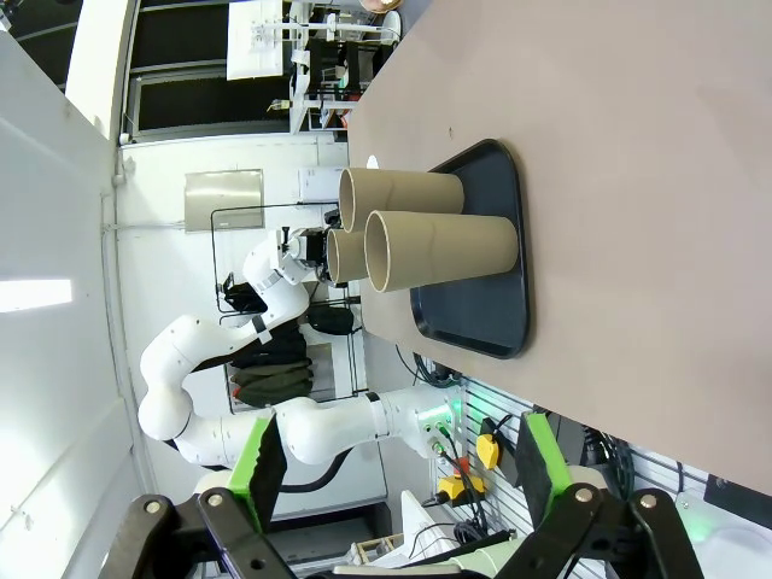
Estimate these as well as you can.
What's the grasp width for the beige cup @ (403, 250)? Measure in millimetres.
70 millimeters
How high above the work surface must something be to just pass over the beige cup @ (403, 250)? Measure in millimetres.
160 millimeters
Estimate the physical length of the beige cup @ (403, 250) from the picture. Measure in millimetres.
173 millimeters
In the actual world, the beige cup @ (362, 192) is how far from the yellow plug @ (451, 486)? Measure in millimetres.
666 millimeters
